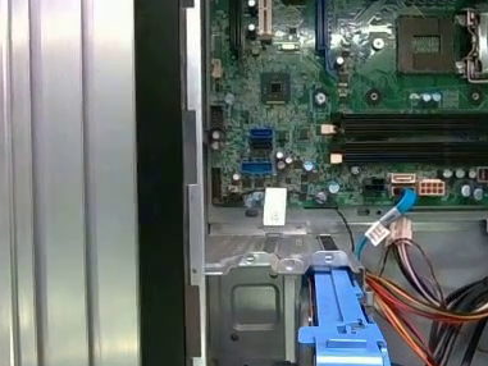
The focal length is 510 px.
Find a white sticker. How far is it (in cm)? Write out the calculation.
Position in the image: (274, 209)
Edges: (274, 188), (274, 225)
Apparent size = 225 − 188 = 37 px
Real size ≈ 2.4 cm
Distance = focal length × real size ÷ apparent size = 510 × 2.4 ÷ 37 = 33.1 cm
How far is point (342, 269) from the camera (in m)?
0.23
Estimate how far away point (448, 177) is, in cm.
36.9
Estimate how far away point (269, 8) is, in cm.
36.0
